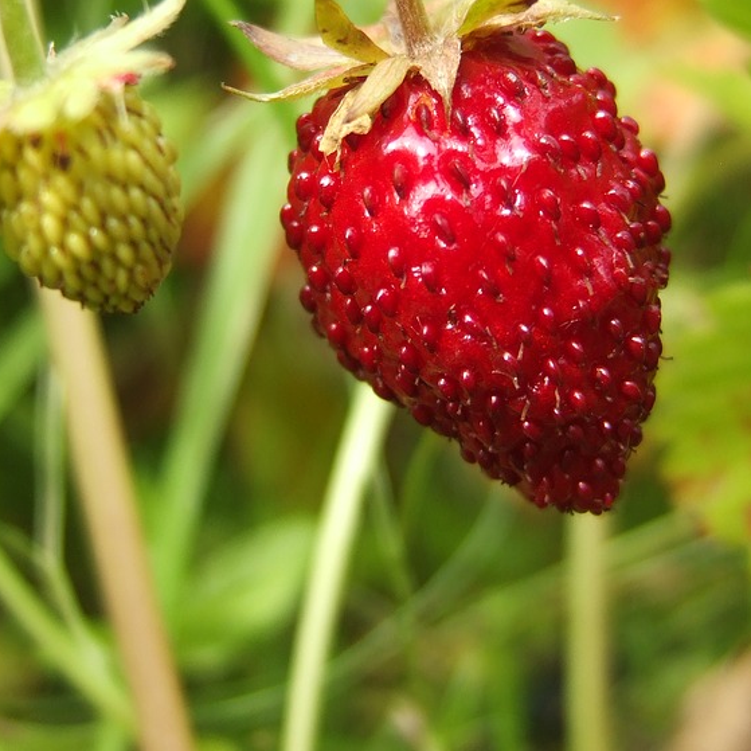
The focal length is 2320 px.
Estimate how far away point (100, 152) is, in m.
0.066
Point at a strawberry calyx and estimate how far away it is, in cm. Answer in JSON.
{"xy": [12, 108], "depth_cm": 6.6}
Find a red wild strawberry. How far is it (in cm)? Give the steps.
Location: (482, 231)
Opposite edges: (395, 4), (591, 509)
Size in the image = √((591 - 395)² + (509 - 4)²) = 542 px
Real size ≈ 1.6 cm
Depth = focal length × real size / size in the image = 2320 × 1.6 / 542 = 6.8 cm
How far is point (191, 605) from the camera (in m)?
0.096
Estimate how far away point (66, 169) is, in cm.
6.6
